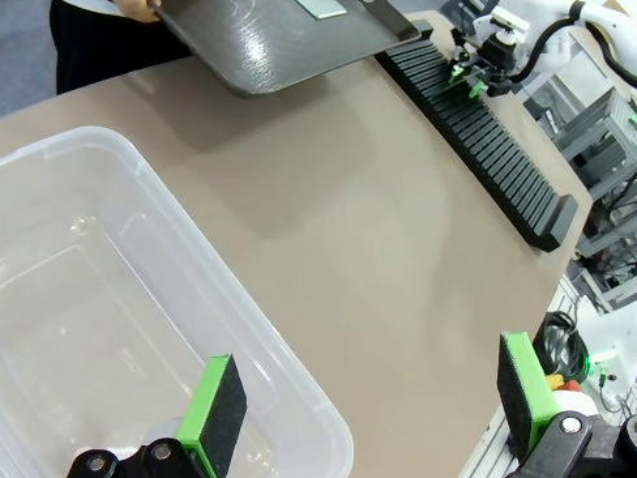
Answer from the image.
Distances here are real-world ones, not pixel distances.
Now find how far point (x=320, y=252) is from point (x=170, y=154). Tell me briefly.
Straight-line distance, point (x=170, y=154) to point (x=320, y=252): 7.7 in.
Now find how far point (x=517, y=402) is from point (x=152, y=261). Tell me briefly.
Straight-line distance, point (x=152, y=261) to point (x=517, y=402): 13.4 in.
Now find how far point (x=268, y=426) is from point (x=308, y=444). Tell me briefly.
Straight-line distance, point (x=308, y=444) to point (x=268, y=426): 2.0 in.
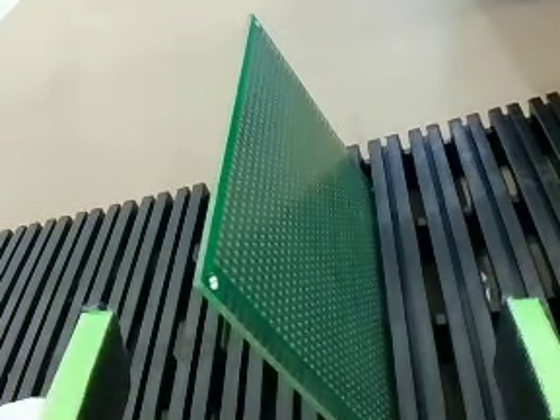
Now find how far point (x=236, y=271) is from the green PCB @ (x=300, y=245). Tell me briefly.
Straight-line distance, the green PCB @ (x=300, y=245) to point (x=236, y=271): 1.5 in.
Now find how far point (x=527, y=47) is from point (x=55, y=175). Tell me briefly.
Straight-line distance, point (x=55, y=175) to point (x=527, y=47): 10.1 in.
Now find how far point (x=341, y=267) is from point (x=160, y=53). Tell me briefly.
Straight-line distance, point (x=160, y=53) to point (x=341, y=267): 12.8 in.
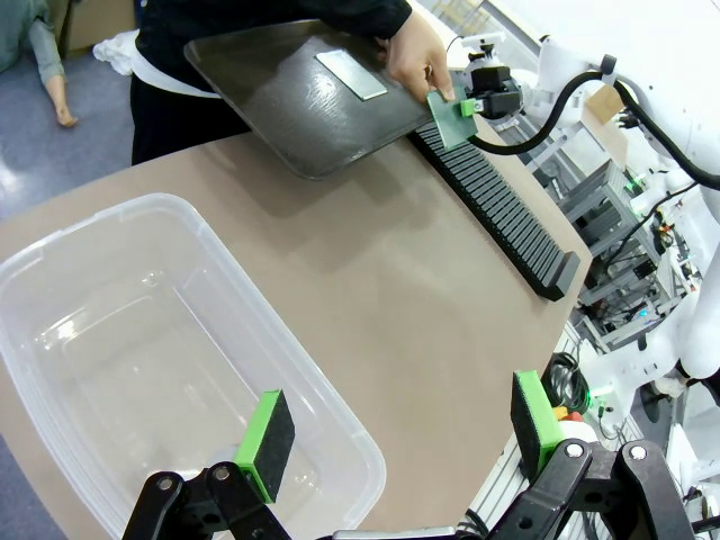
Now find how far point (x=566, y=483) is from point (x=423, y=323). Tell me briefly.
Straight-line distance, point (x=423, y=323) to point (x=566, y=483): 19.5 in.
Now find how far point (x=520, y=523) is from point (x=664, y=269). Tell me briefly.
Straight-line distance, point (x=664, y=269) to point (x=520, y=523): 115.6 in.
Now find how far point (x=496, y=332) is from point (x=367, y=333). Tell me briefly.
Straight-line distance, point (x=367, y=333) to point (x=496, y=332): 10.0 in.
